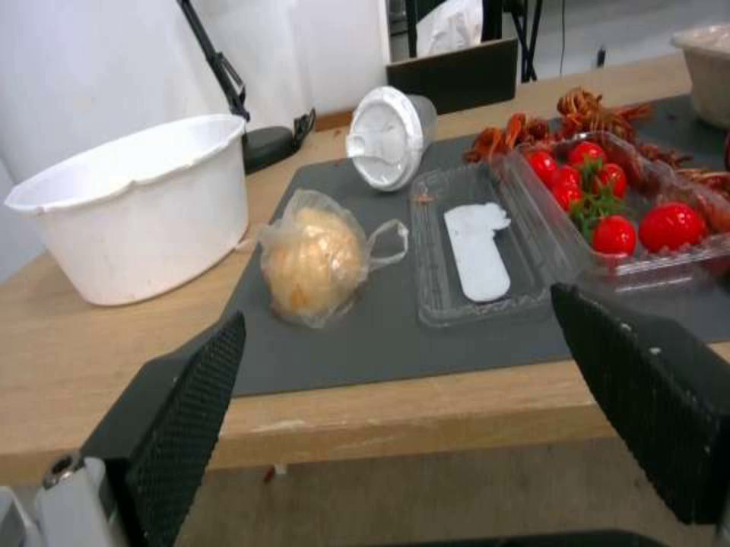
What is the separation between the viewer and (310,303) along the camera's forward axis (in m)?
0.286

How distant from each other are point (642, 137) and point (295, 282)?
1.408ft

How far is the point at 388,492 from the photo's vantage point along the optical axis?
107.1 cm

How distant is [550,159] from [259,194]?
1.263ft

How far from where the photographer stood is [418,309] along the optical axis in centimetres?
27.7

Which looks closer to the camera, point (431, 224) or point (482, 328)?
point (482, 328)

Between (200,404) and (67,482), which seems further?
(200,404)

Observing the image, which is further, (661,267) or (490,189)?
(490,189)

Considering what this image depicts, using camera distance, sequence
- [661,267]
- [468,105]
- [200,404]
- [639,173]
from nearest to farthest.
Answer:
[200,404] < [661,267] < [639,173] < [468,105]

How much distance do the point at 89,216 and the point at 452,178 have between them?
353 mm

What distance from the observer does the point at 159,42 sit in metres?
0.770

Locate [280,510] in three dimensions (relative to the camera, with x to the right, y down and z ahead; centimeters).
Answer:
(-25.0, 51.1, 109.2)

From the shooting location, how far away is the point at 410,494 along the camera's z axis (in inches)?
41.57

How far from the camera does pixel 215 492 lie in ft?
3.876

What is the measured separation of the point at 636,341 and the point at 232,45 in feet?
2.799

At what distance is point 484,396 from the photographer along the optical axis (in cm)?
21.5

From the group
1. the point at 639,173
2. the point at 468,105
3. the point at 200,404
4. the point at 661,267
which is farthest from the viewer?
the point at 468,105

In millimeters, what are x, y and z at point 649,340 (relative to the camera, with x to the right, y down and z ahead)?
(64, 10, 83)

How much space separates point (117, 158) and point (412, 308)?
16.85 inches

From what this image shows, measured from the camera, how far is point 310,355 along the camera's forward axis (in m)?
0.269

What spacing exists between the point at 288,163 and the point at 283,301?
0.390 metres

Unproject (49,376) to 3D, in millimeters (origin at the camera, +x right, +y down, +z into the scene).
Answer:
(-267, 61, 311)

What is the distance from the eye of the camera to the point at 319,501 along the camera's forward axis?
3.566 ft
